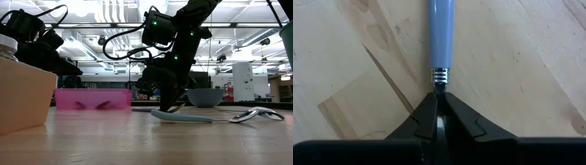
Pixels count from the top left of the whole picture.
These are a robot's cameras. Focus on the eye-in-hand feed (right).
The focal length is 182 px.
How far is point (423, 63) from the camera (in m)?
0.11
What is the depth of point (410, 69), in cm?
10.7
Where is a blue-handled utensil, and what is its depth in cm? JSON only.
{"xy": [440, 23], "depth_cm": 10.2}
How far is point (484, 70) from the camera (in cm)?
10.7
